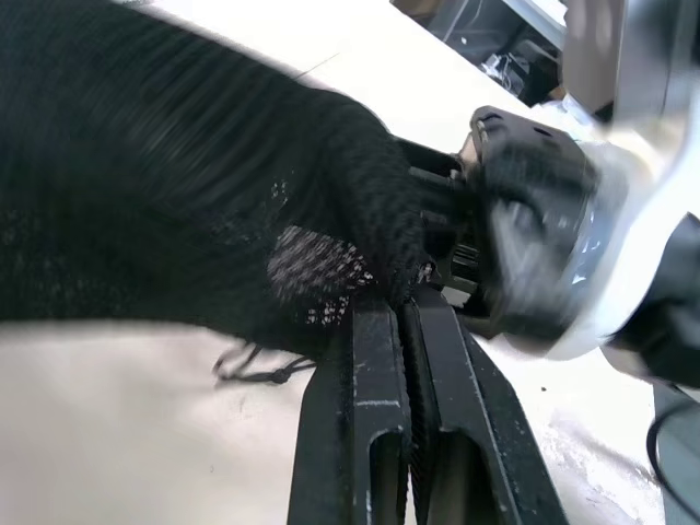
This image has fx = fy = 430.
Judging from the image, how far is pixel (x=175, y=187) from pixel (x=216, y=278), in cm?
~2.2 cm
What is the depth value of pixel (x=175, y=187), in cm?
~8.9 cm
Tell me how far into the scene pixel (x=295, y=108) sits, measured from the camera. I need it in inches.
~3.8 in
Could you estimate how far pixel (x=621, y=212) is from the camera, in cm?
~9.7 cm
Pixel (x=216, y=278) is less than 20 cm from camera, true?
yes
